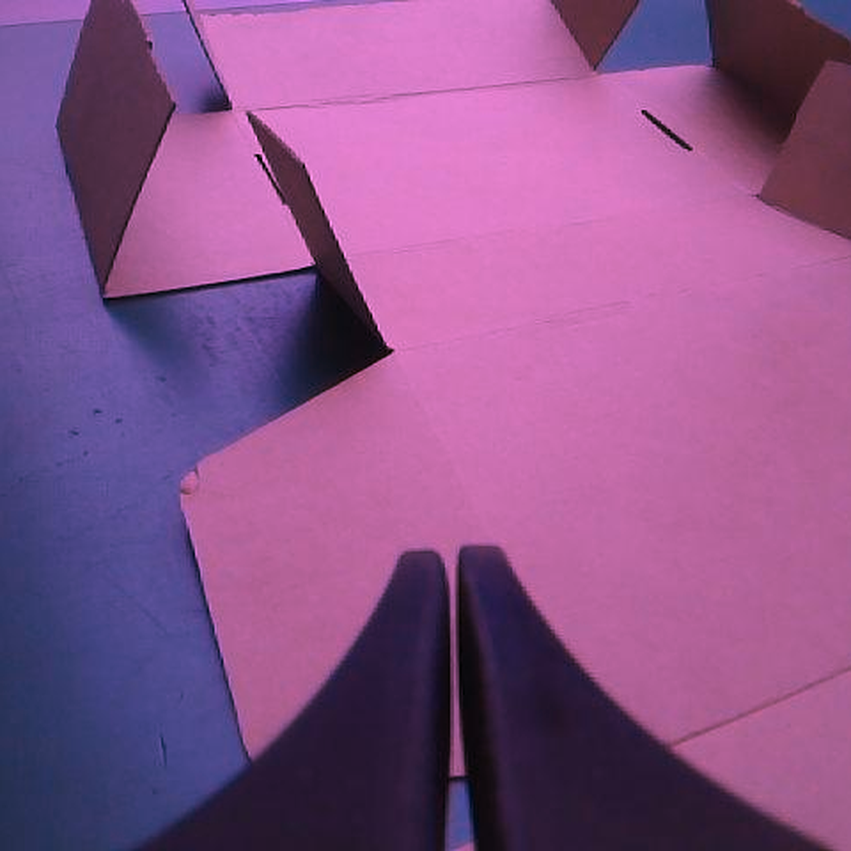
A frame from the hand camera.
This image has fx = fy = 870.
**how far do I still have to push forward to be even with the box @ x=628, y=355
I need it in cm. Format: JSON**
{"value_cm": 30.0}

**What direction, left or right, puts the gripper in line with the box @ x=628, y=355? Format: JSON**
{"value": "right"}

